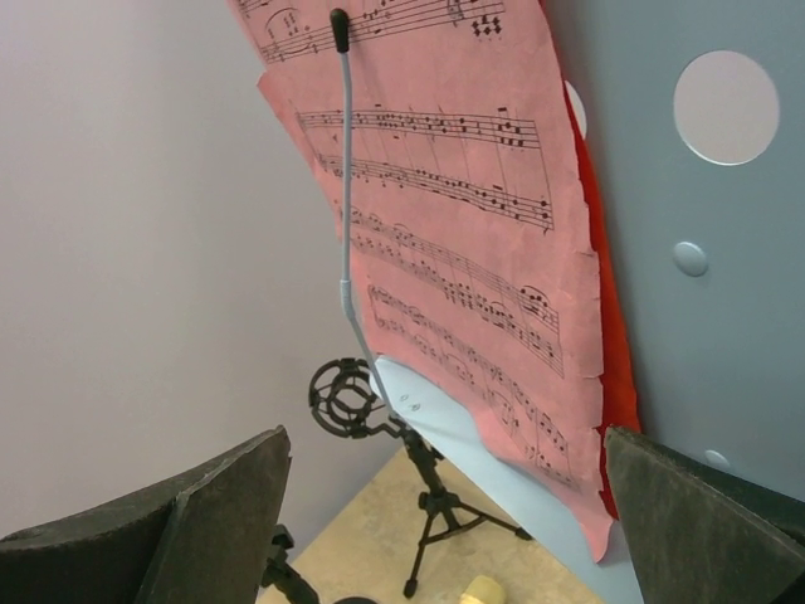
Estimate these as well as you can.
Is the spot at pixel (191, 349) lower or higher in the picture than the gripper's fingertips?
higher

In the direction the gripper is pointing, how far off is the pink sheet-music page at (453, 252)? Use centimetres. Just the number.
8.1

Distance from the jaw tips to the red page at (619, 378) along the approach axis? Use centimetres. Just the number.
1.4

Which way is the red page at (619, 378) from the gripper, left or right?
right

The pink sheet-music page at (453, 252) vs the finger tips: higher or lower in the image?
higher

